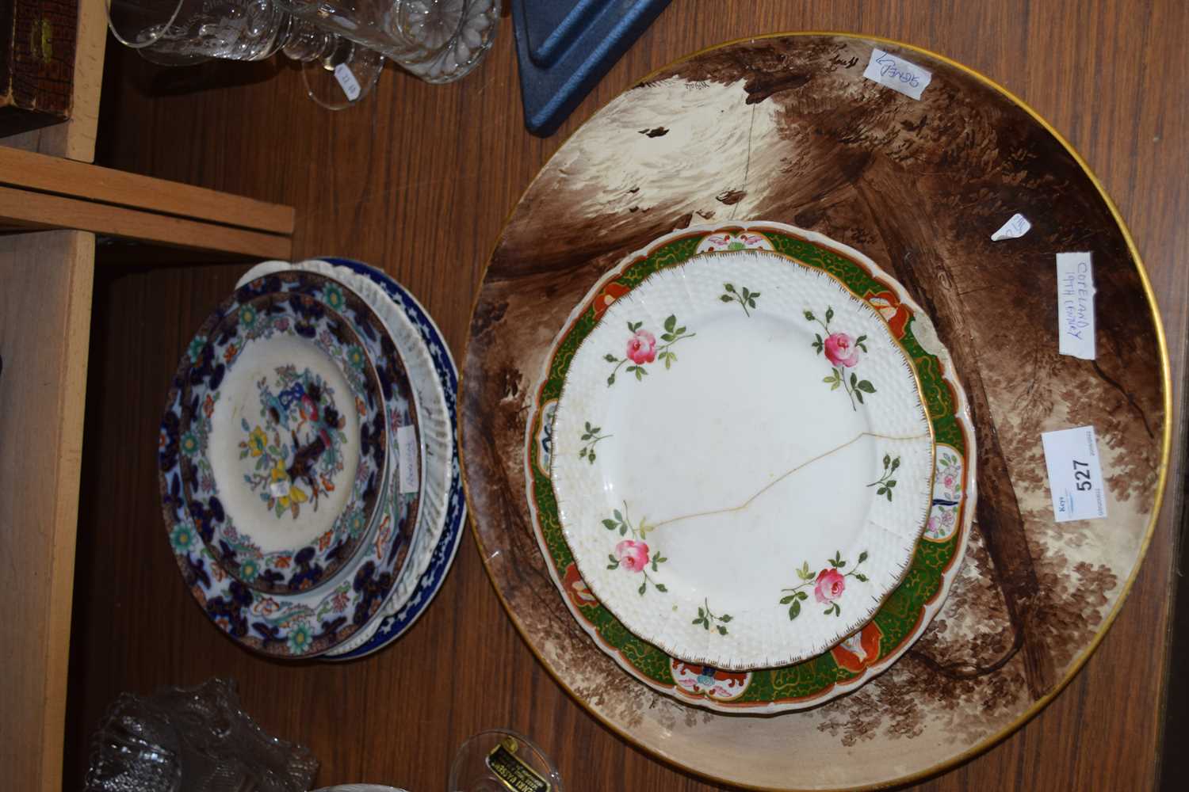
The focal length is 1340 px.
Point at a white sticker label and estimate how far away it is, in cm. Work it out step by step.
Location: (1075, 304)
Edges: (1072, 253), (1077, 356)
Size in the image = sqrt((1077 - 1072)**2 + (356 - 253)**2) = 103 px
Actual size ~ 4.9 cm
Depth = focal length * actual size / size in the image = 1340 * 4.9 / 103 = 63.7 cm
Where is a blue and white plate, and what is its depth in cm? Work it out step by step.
Location: (454, 497)
Edges: (411, 295), (418, 615)
Size in the image = sqrt((418 - 411)**2 + (615 - 295)**2) = 320 px
Actual size ~ 19.7 cm
Depth = focal length * actual size / size in the image = 1340 * 19.7 / 320 = 82.5 cm
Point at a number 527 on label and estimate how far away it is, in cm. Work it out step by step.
Location: (1074, 474)
Edges: (1067, 428), (1082, 519)
Size in the image = sqrt((1082 - 1067)**2 + (519 - 428)**2) = 92 px
Actual size ~ 4.3 cm
Depth = focal length * actual size / size in the image = 1340 * 4.3 / 92 = 62.6 cm
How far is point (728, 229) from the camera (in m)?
0.70
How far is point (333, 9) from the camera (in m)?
0.78
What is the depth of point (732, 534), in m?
0.72
